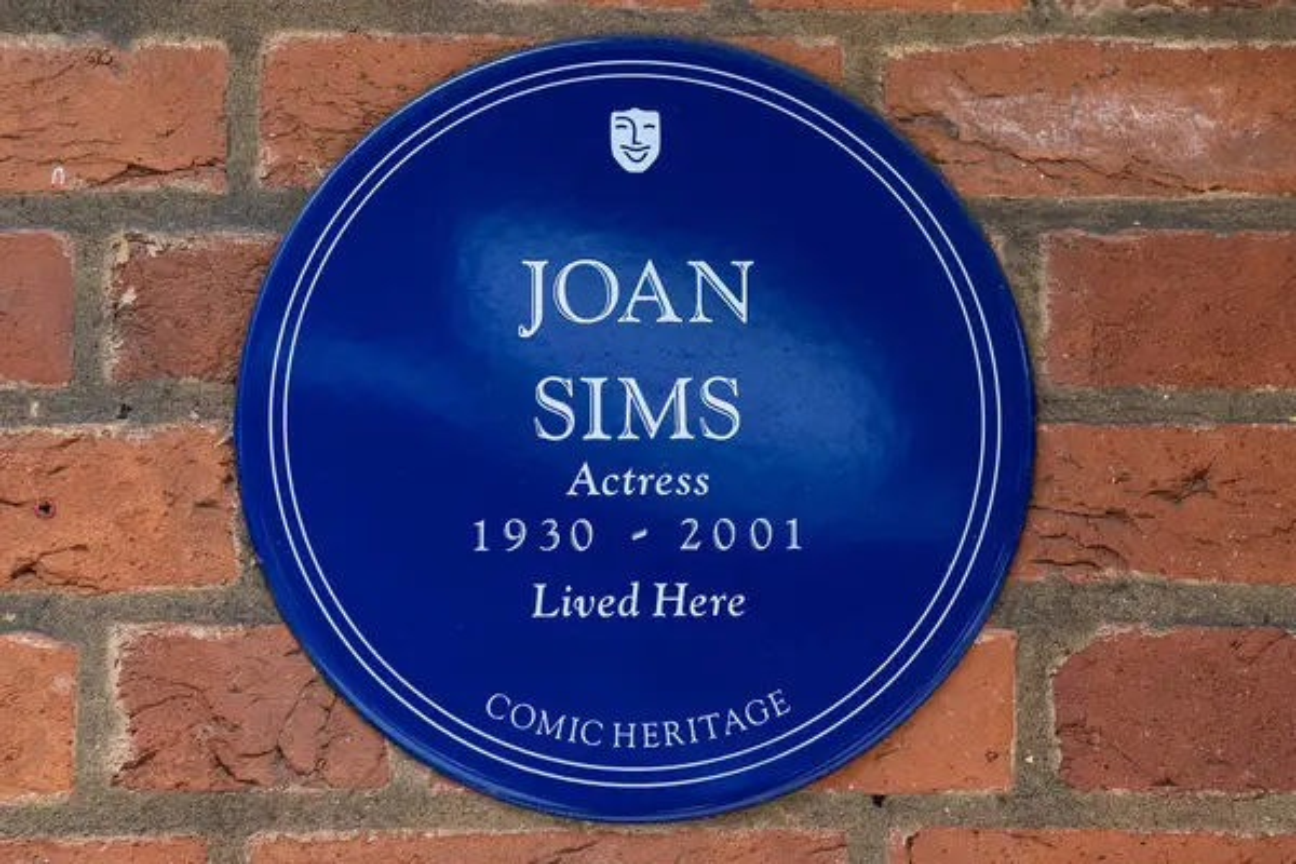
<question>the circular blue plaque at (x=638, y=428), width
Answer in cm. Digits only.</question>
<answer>29.2</answer>
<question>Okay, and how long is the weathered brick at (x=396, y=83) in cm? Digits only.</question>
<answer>21.4</answer>
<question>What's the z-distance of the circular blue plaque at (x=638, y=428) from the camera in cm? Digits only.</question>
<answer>89.0</answer>
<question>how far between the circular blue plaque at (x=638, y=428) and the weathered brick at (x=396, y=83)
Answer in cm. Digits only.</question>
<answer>15.7</answer>
